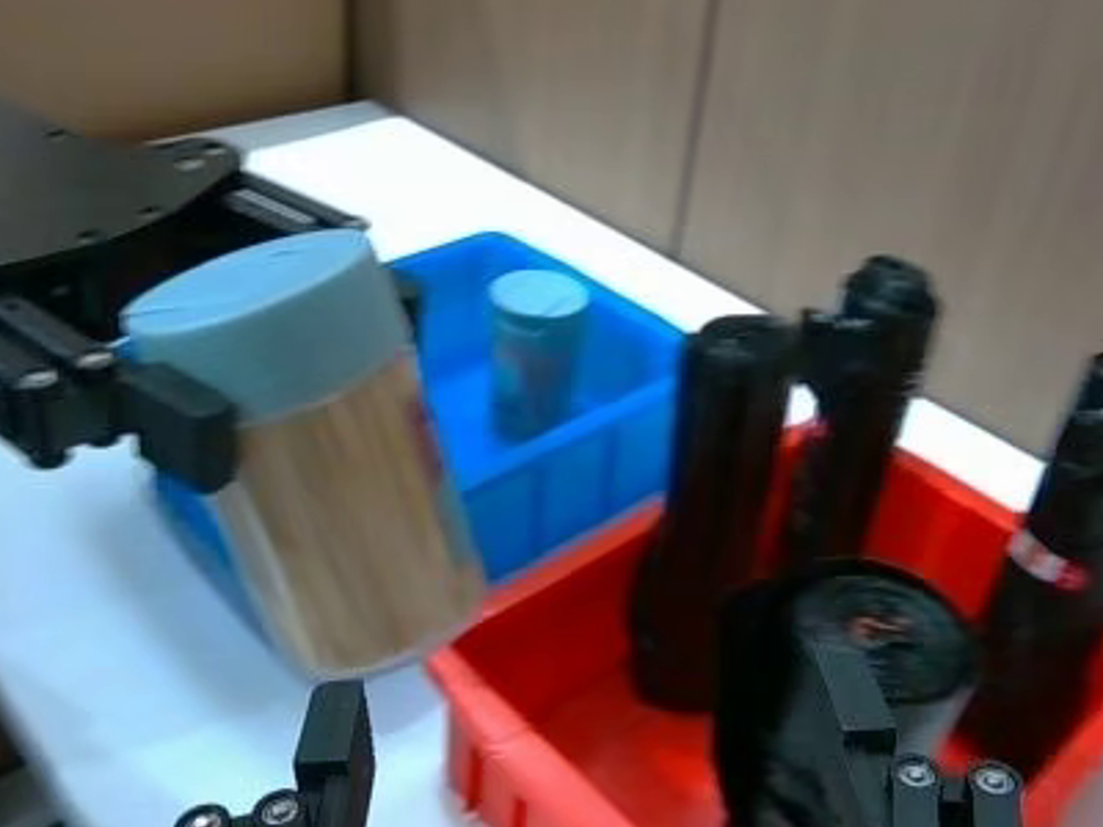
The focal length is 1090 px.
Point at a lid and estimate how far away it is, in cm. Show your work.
Location: (279, 323)
Edges: (169, 363), (392, 289)
Span in pixels = sqrt((392 - 169)^2 + (363 - 289)^2) = 235 px
True span: about 4.1 cm
Depth = focal length * true span / span in pixels = 1090 * 4.1 / 235 = 19.0 cm
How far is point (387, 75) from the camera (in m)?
0.951
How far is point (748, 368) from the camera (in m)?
0.353
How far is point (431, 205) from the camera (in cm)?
81.6
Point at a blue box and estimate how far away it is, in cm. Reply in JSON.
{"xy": [536, 494], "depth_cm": 47.6}
